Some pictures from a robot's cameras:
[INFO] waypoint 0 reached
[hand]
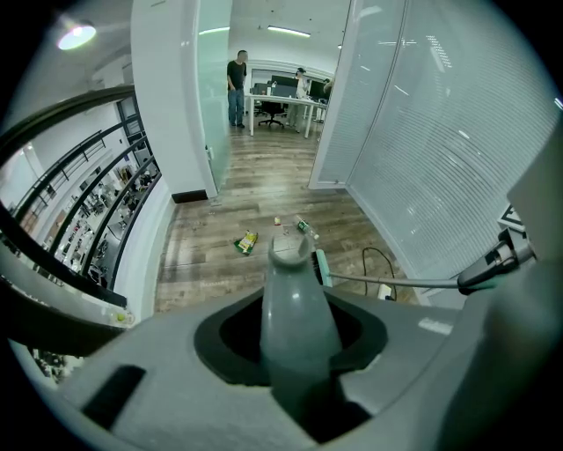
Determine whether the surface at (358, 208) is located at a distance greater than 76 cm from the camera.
yes

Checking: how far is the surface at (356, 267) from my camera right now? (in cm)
The distance from the camera to the surface at (356, 267) is 80.7 cm.

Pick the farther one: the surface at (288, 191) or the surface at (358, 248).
Between the surface at (288, 191) and the surface at (358, 248), the one lying at greater depth is the surface at (288, 191).

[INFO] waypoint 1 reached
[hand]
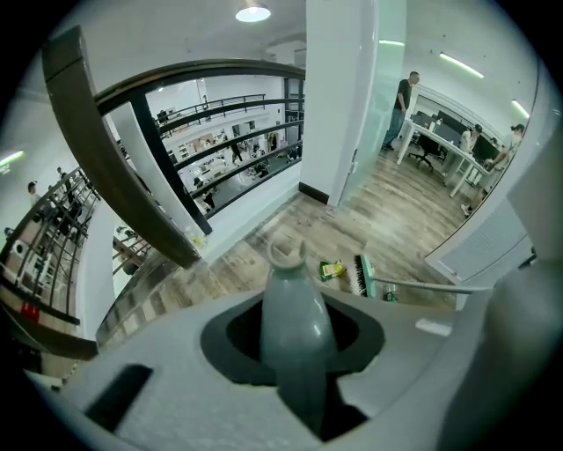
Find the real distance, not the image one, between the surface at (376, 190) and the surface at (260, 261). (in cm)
The direct distance between the surface at (376, 190) and the surface at (260, 261) works out to 139.5 cm.

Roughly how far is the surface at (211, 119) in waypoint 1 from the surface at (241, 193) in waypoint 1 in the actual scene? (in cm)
The straight-line distance between the surface at (211, 119) in waypoint 1 and the surface at (241, 193) in waypoint 1 is 681.0 cm.

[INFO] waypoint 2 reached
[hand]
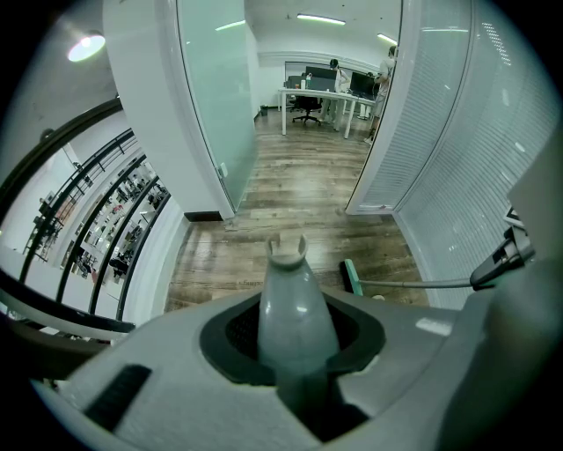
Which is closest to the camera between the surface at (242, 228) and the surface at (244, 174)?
Of the surface at (242, 228) and the surface at (244, 174), the lower depth value goes to the surface at (242, 228).

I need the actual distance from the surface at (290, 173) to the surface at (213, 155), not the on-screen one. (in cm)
A string stretched from the surface at (290, 173) to the surface at (213, 155) would measure 84.6 cm.

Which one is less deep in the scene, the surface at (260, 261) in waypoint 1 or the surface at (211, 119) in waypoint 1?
The nearer to the camera, of the surface at (260, 261) in waypoint 1 and the surface at (211, 119) in waypoint 1, is the surface at (260, 261) in waypoint 1.

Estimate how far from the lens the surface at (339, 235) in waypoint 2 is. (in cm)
Along the camera's viewing axis, the surface at (339, 235) in waypoint 2 is 87.2 cm out.

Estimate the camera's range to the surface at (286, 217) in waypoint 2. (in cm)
The surface at (286, 217) in waypoint 2 appears at a camera distance of 97.1 cm.

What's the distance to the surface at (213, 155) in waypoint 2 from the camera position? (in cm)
The surface at (213, 155) in waypoint 2 is at a depth of 61.9 cm.

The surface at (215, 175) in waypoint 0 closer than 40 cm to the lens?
no

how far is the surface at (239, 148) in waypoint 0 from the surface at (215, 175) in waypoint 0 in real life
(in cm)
The real-world distance between the surface at (215, 175) in waypoint 0 and the surface at (239, 148) in waypoint 0 is approximately 111.2 cm.

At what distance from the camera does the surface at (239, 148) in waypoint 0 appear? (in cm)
Relative to the camera, the surface at (239, 148) in waypoint 0 sits at a depth of 183.1 cm.

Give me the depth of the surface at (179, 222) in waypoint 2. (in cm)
The surface at (179, 222) in waypoint 2 lies at roughly 83.5 cm from the camera.

